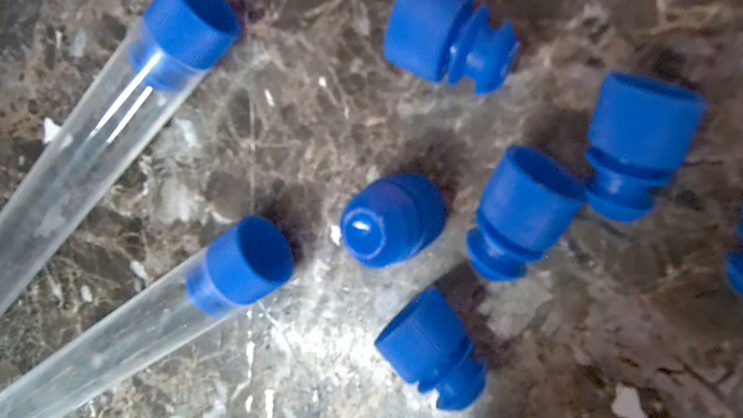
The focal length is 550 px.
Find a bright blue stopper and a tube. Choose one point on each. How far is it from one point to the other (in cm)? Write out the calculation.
Bright blue stopper: pixel (646, 118), depth ≈ 8.1 cm
Tube: pixel (184, 33), depth ≈ 10.5 cm
Difference in the image plane ≈ 8.2 cm
Depth difference = 10.5 - 8.1 = 2.4 cm
Straight-line distance = √(difference in the image plane² + depth difference²) = √(8.2² + 2.4²) = 8.5 cm
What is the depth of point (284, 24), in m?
0.114
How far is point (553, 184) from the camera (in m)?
0.089
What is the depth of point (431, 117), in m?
0.107
